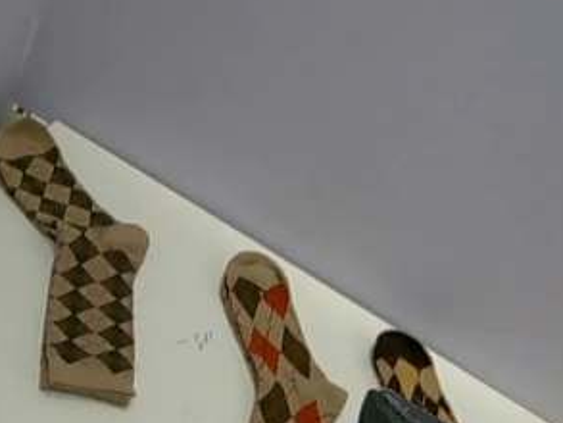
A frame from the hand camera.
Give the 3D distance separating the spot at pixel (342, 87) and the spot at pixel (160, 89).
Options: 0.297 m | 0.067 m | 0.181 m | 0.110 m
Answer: 0.181 m
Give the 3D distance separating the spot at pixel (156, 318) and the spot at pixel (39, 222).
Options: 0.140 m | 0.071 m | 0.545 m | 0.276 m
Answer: 0.140 m
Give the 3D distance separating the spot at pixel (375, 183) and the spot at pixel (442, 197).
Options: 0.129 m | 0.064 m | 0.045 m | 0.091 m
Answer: 0.064 m
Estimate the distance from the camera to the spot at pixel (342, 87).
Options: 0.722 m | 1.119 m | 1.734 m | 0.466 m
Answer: 0.722 m
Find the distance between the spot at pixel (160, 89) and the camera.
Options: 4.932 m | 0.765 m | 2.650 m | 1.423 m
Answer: 0.765 m
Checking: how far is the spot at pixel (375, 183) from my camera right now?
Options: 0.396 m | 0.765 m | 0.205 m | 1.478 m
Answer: 0.765 m
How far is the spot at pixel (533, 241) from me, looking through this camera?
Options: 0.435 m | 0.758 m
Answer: 0.758 m
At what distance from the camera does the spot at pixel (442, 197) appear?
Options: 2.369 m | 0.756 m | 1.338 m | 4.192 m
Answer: 0.756 m
